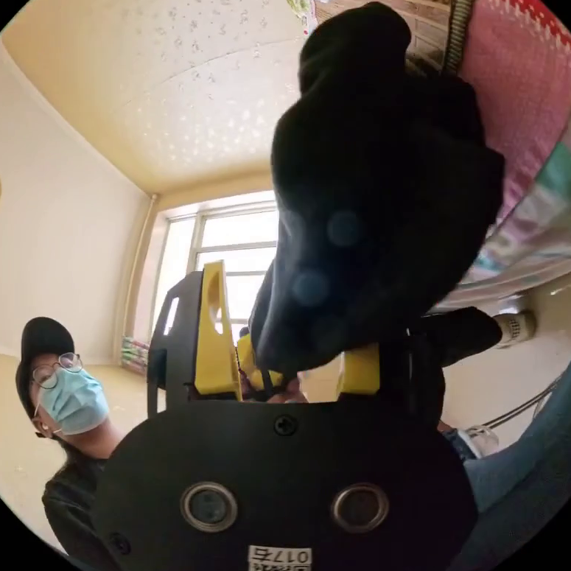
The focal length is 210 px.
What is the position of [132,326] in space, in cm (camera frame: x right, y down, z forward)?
(-214.6, 62.0, 245.1)

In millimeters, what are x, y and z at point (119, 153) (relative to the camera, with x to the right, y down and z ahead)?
(-2079, -1582, 1740)

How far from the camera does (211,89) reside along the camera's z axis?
1193 mm

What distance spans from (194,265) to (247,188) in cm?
118.1

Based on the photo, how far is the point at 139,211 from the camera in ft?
8.428

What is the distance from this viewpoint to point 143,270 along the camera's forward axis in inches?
100.96

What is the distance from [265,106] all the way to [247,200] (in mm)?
1177

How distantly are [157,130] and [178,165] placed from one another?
59.0cm

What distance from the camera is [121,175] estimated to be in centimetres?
207.8

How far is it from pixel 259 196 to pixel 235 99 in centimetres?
115.9

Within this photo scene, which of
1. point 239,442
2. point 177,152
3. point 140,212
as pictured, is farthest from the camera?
point 140,212

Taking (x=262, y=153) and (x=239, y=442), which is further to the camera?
(x=262, y=153)

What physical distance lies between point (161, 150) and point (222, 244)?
1.390 m

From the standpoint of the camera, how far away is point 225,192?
92.96 inches

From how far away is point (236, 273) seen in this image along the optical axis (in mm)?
2304

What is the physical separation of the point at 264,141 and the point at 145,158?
1525 millimetres

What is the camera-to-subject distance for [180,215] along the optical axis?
278.0 centimetres

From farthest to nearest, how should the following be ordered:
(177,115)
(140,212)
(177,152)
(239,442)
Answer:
(140,212) > (177,152) > (177,115) > (239,442)

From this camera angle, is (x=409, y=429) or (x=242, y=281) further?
(x=242, y=281)

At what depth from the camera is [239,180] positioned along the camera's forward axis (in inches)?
92.35

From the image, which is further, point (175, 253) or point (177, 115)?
point (175, 253)

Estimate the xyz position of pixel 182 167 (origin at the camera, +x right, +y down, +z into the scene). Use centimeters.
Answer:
(-131.3, -146.0, 215.7)

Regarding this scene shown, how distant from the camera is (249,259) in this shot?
2.325 m
